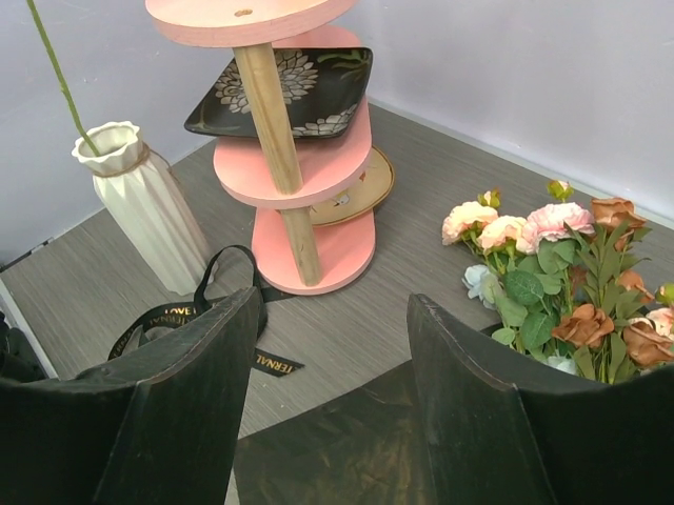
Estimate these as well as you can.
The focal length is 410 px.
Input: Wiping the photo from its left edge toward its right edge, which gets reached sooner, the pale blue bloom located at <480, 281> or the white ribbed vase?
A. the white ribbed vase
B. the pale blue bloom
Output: A
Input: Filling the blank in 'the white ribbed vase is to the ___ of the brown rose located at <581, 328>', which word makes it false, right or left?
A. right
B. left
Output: A
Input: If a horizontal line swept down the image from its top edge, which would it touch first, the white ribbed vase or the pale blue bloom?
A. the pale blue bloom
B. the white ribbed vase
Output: B
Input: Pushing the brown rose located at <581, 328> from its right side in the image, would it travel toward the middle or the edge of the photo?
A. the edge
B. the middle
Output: B
